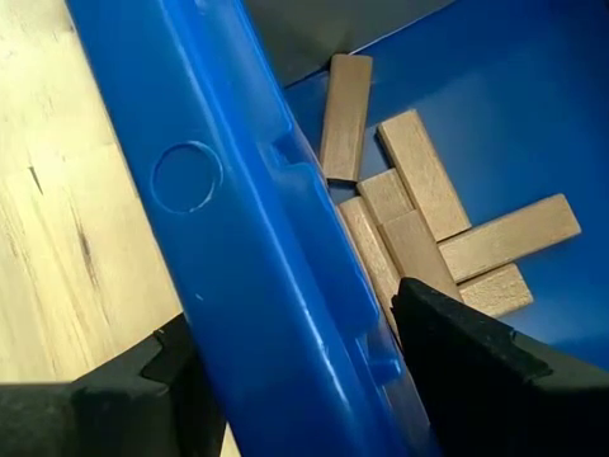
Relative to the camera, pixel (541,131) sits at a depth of 0.26 m.
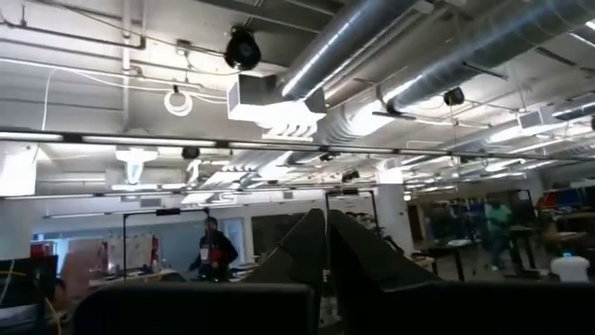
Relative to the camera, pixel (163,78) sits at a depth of 2.79 m.
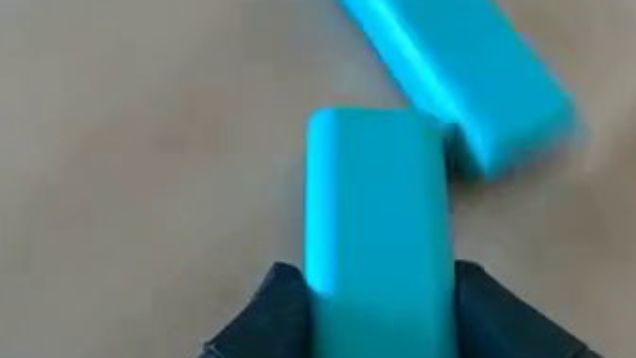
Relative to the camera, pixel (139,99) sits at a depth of 0.11 m.
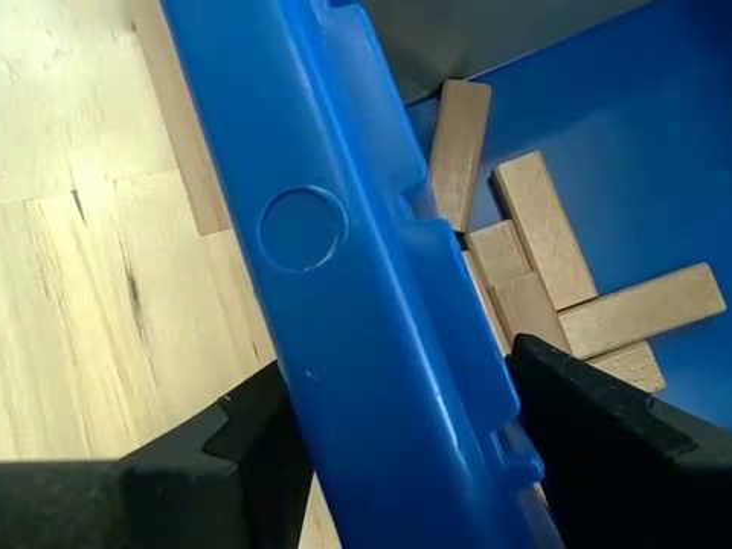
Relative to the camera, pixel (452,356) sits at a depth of 0.07 m.
